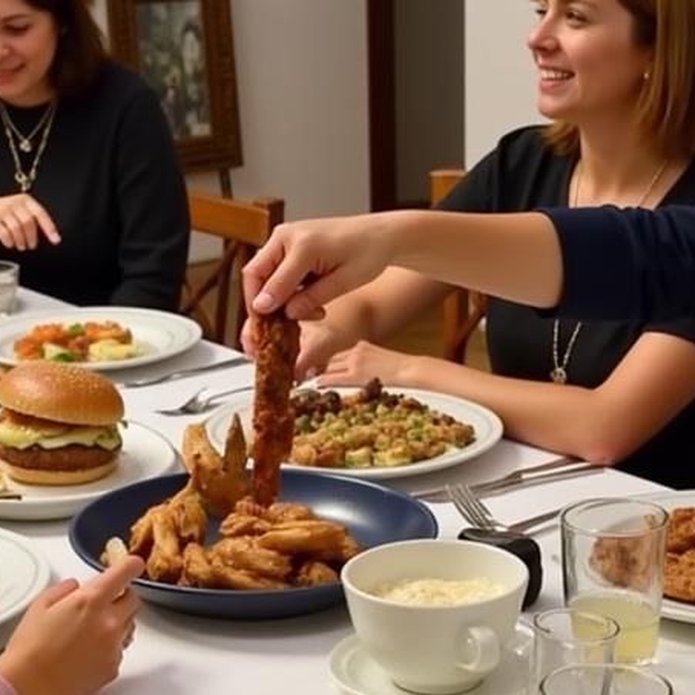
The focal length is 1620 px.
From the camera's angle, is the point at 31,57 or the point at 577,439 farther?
the point at 31,57

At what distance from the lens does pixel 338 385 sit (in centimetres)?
229

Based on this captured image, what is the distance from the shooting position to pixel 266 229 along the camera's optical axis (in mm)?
3167

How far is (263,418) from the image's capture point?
174 cm

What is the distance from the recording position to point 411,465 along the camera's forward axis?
1.94m

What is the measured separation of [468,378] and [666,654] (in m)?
0.82

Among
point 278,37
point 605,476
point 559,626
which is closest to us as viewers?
point 559,626

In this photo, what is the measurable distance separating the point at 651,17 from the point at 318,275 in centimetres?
93

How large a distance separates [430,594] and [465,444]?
62 cm

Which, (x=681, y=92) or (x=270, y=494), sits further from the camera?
(x=681, y=92)

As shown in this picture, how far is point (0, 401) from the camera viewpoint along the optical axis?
1924 mm

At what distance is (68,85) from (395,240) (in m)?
1.70

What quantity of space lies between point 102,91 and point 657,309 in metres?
1.72

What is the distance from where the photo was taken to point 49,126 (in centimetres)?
343

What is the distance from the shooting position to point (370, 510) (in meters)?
1.78

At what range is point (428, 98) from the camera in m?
8.23

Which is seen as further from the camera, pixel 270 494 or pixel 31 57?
pixel 31 57

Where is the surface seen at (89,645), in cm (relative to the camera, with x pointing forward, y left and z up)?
(135, 22, -25)

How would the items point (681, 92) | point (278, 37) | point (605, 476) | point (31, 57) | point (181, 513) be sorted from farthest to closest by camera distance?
1. point (278, 37)
2. point (31, 57)
3. point (681, 92)
4. point (605, 476)
5. point (181, 513)

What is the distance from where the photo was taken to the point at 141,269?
3.31 metres

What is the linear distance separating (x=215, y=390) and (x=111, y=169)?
118 centimetres

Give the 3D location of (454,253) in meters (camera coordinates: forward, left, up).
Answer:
(1.94, -0.13, 0.11)

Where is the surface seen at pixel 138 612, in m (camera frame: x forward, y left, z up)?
(1.57, 0.20, -0.26)
